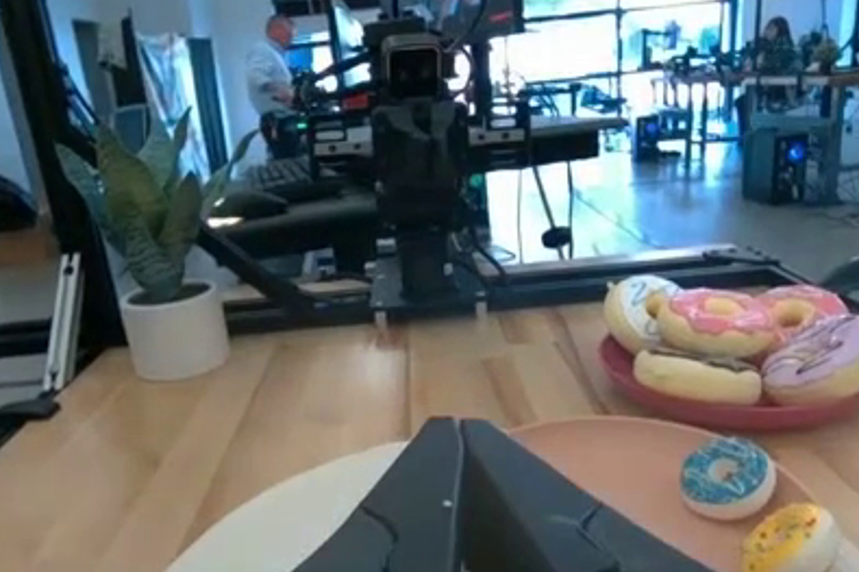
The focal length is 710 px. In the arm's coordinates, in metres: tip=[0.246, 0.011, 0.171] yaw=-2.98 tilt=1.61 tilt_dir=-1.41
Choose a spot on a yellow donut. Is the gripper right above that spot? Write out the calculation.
Yellow donut: pixel (790, 544)
Going straight down, the gripper lands: below the image
Offset right in the image ≈ 0.145 m
Offset up in the image ≈ 0.160 m
Image right, in the arm's axes = (cos(yaw), sin(yaw)) = (cos(-2.98), sin(-2.98)) = (-0.987, -0.161)
Image up, in the arm's axes = (-sin(yaw), cos(yaw)) = (0.161, -0.987)
Move = offset right * image right + offset up * image up = 0.145 * (-0.987, -0.161) + 0.160 * (0.161, -0.987) = (-0.117, -0.181) m
New position = tip + move = (0.246, 0.011) + (-0.117, -0.181) = (0.129, -0.170) m
Length of the move = sqrt((-0.117)^2 + (-0.181)^2) = 0.216 m
Lined up (within 0.02 m)? 0.216 >= 0.02, so no
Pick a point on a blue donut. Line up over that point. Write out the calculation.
Blue donut: pixel (729, 466)
Going straight down, the gripper lands: below the image
Offset right in the image ≈ 0.153 m
Offset up in the image ≈ 0.237 m
Image right, in the arm's axes = (cos(yaw), sin(yaw)) = (cos(-2.98), sin(-2.98)) = (-0.987, -0.161)
Image up, in the arm's axes = (-sin(yaw), cos(yaw)) = (0.161, -0.987)
Move = offset right * image right + offset up * image up = 0.153 * (-0.987, -0.161) + 0.237 * (0.161, -0.987) = (-0.113, -0.259) m
New position = tip + move = (0.246, 0.011) + (-0.113, -0.259) = (0.133, -0.248) m
Length of the move = sqrt((-0.113)^2 + (-0.259)^2) = 0.283 m
Lined up before the move (within 0.02 m)? 0.283 >= 0.02, so no
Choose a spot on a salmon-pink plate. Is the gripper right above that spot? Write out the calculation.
Salmon-pink plate: pixel (762, 418)
Going straight down, the gripper lands: below the image
Offset right in the image ≈ 0.208 m
Offset up in the image ≈ 0.314 m
Image right, in the arm's axes = (cos(yaw), sin(yaw)) = (cos(-2.98), sin(-2.98)) = (-0.987, -0.161)
Image up, in the arm's axes = (-sin(yaw), cos(yaw)) = (0.161, -0.987)
Move = offset right * image right + offset up * image up = 0.208 * (-0.987, -0.161) + 0.314 * (0.161, -0.987) = (-0.155, -0.343) m
New position = tip + move = (0.246, 0.011) + (-0.155, -0.343) = (0.091, -0.332) m
Length of the move = sqrt((-0.155)^2 + (-0.343)^2) = 0.376 m
Lined up (within 0.02 m)? 0.376 >= 0.02, so no
